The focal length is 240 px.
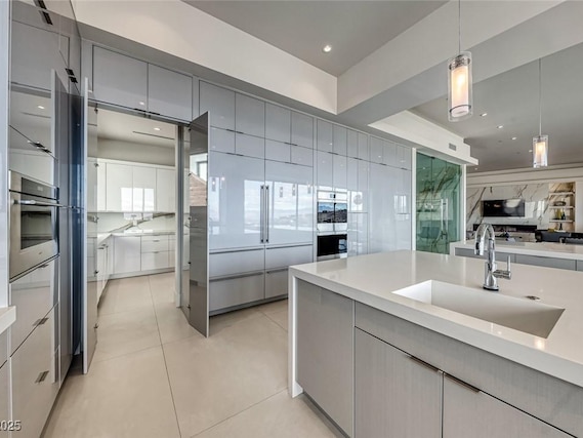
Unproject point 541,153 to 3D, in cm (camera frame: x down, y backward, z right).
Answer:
(-79, -298, 303)

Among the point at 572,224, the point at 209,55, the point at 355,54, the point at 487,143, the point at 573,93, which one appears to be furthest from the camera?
the point at 572,224

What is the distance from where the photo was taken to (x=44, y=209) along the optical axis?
140cm

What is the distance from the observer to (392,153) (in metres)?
5.29

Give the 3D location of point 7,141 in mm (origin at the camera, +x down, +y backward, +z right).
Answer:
(-304, -955, -1111)

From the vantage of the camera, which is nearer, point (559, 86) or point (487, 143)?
point (559, 86)

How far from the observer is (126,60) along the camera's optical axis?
95.3 inches

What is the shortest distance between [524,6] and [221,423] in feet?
12.0

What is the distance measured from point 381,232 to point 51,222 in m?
4.94

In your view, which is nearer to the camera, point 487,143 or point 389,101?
point 389,101

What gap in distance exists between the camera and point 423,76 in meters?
2.66

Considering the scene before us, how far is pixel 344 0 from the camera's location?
7.70ft

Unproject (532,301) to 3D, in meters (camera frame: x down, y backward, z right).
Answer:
(0.36, -1.08, 1.06)

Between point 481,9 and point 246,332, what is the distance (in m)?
3.74

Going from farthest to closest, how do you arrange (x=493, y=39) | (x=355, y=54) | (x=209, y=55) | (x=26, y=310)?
(x=355, y=54) → (x=209, y=55) → (x=493, y=39) → (x=26, y=310)

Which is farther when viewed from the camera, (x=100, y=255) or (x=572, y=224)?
(x=572, y=224)

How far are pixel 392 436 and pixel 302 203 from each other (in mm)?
3002

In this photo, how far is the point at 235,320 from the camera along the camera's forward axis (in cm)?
299

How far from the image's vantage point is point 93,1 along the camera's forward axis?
2051 millimetres

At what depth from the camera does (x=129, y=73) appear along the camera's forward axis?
96.1 inches

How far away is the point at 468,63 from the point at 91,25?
113 inches

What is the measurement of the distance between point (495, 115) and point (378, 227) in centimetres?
310

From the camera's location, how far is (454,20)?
7.51ft
